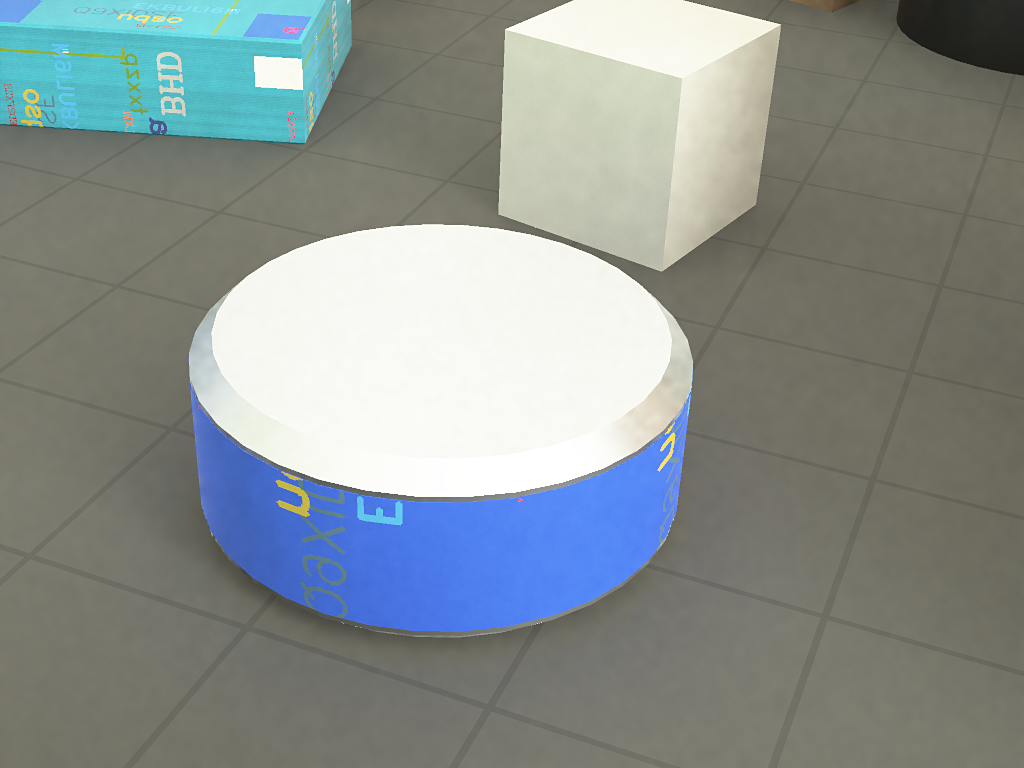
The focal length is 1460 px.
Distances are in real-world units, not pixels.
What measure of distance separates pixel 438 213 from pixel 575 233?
3.6 cm

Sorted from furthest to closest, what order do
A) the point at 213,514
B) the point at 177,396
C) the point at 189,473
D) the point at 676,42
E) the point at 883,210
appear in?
1. the point at 883,210
2. the point at 676,42
3. the point at 177,396
4. the point at 189,473
5. the point at 213,514

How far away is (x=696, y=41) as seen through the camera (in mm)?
335

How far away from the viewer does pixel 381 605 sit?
22.4 cm

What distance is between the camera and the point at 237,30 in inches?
15.06

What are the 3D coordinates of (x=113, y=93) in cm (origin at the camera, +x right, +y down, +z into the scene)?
(-10.6, -7.8, 38.9)

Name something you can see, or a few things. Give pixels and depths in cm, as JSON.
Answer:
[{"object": "can", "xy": [439, 428], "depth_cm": 22.0}]

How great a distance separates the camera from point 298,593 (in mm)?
229

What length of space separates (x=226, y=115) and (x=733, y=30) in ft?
0.45

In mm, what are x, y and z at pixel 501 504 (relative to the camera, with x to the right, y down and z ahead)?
(-2, 18, 214)

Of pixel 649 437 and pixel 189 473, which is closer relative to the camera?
pixel 649 437

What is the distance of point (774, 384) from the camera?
300mm

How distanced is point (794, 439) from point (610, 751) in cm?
9.2

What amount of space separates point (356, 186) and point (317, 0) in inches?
2.62

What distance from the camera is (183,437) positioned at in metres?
0.28

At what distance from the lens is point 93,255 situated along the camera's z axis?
33.6 centimetres

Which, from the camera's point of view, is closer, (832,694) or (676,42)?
(832,694)

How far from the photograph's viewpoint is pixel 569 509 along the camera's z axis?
0.22m
